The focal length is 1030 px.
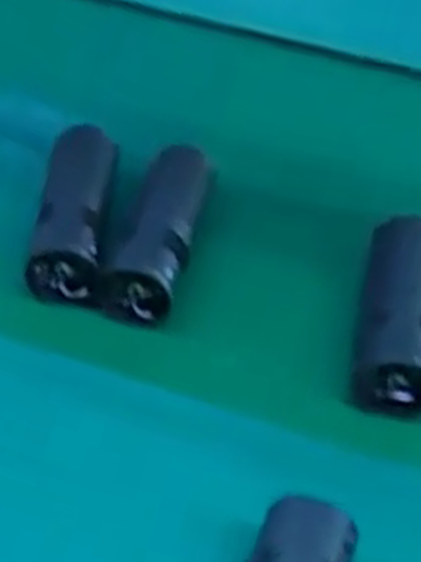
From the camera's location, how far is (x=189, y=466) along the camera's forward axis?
2.206 ft

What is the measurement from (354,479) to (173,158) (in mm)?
274

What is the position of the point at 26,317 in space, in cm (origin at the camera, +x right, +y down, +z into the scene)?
(-13.9, 2.8, 77.3)

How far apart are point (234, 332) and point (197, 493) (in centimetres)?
12.7

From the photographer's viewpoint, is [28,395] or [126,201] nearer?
[28,395]

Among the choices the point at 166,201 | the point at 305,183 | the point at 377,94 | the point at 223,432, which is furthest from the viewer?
the point at 377,94

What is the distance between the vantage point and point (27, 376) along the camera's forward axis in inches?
28.21

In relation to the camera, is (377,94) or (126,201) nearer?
(126,201)

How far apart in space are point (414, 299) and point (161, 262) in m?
0.178

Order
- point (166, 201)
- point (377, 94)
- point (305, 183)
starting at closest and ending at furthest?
1. point (166, 201)
2. point (305, 183)
3. point (377, 94)

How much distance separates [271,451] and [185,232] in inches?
7.69

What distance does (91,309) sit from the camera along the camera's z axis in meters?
0.772

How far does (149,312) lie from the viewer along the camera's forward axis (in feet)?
2.493

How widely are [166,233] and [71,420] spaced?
162mm

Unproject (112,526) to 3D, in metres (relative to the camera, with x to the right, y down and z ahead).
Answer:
(-0.066, 0.167, 0.691)

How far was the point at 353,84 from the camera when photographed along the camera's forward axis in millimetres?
1101

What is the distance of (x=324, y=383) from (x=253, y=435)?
72mm

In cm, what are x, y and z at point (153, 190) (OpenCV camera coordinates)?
(-4.4, -6.8, 79.5)

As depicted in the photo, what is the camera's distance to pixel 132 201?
31.75 inches

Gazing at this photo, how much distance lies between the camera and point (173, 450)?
26.73 inches

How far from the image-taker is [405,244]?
78.4cm

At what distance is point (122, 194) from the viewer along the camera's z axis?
2.657 ft
